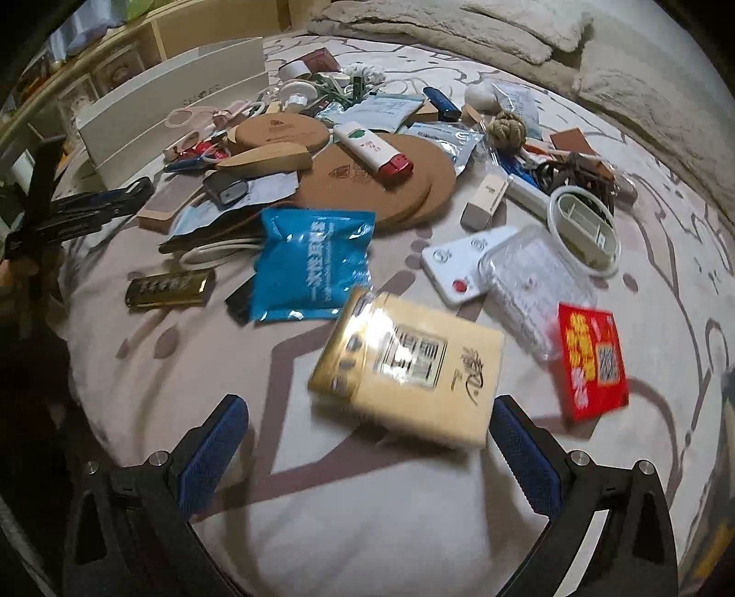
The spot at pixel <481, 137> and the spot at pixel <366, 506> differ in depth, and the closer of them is the spot at pixel <366, 506>.
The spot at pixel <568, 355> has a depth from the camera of 121 mm.
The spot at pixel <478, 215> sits 171 mm from the camera.
